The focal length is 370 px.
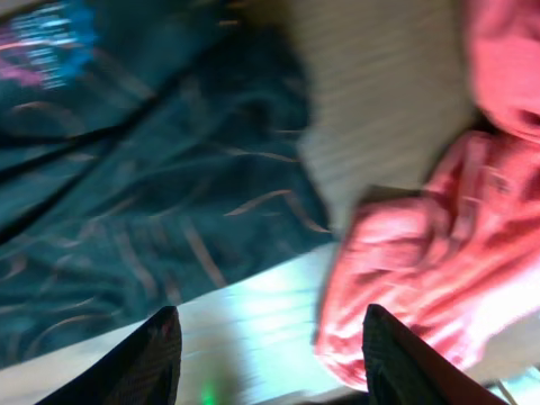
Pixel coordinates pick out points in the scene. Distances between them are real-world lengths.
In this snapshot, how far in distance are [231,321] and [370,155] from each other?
14.3cm

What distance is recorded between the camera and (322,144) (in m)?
0.186

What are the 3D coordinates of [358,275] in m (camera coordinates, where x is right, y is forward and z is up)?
(0.056, 0.233, -0.046)

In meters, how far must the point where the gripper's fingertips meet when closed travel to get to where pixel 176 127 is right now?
0.108

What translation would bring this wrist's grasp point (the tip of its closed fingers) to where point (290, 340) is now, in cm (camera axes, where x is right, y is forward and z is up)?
(1.6, 17.7, -6.8)

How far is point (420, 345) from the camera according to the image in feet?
0.229

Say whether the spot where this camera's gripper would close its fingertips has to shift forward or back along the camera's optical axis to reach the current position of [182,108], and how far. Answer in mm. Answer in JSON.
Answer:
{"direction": "forward", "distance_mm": 68}

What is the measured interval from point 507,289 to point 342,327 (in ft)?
0.442

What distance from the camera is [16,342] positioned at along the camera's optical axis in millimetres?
223

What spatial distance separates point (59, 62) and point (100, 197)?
0.209 ft

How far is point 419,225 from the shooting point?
8.39 inches

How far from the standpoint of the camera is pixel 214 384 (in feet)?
0.934

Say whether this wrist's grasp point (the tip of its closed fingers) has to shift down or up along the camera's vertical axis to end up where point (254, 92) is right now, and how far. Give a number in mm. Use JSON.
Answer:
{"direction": "up", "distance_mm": 84}

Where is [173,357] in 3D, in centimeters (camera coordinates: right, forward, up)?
(-2.3, 8.8, -3.7)

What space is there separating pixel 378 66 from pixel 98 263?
0.585 ft

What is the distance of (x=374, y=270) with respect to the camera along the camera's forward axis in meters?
0.229

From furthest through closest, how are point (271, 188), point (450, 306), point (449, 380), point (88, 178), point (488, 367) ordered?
point (488, 367), point (450, 306), point (271, 188), point (88, 178), point (449, 380)

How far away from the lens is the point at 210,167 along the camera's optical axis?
18.1 centimetres

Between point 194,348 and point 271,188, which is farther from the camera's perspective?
point 194,348

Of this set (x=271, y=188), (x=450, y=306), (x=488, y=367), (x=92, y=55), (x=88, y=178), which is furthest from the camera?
(x=488, y=367)

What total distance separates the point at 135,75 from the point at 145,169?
0.144 feet

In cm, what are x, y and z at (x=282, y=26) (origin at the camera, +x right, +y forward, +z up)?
(0.5, 15.3, 7.4)

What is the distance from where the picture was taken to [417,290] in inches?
9.62

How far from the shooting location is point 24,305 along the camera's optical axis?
20.9 centimetres

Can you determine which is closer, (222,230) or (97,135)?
(97,135)

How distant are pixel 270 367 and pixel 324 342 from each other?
0.049 meters

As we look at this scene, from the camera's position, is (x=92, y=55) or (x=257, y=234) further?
(x=257, y=234)
